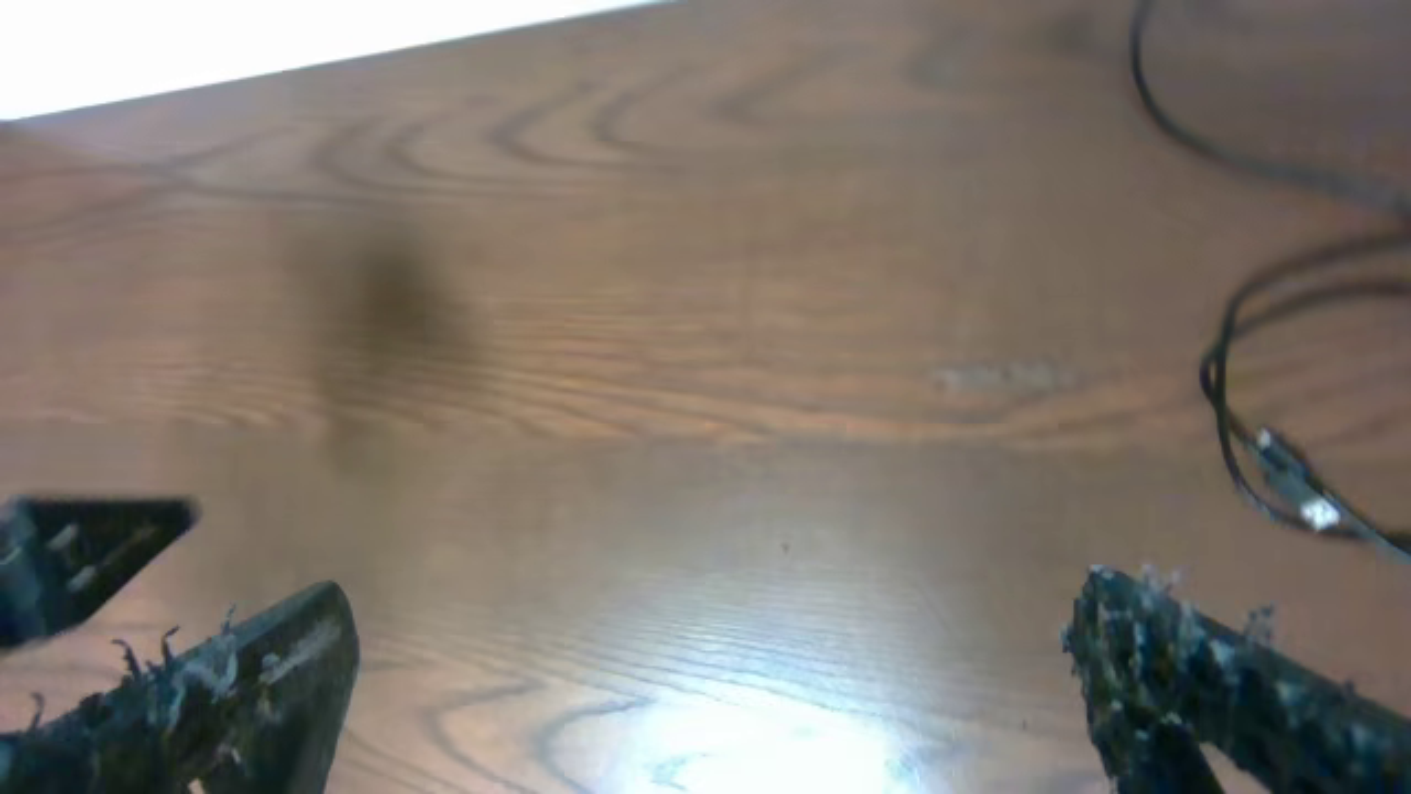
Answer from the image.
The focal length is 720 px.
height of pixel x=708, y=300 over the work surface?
Its height is 0.0 centimetres.
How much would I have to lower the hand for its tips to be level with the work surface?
The tips are 38.0 centimetres up.
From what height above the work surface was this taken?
The camera is at 47.4 centimetres.
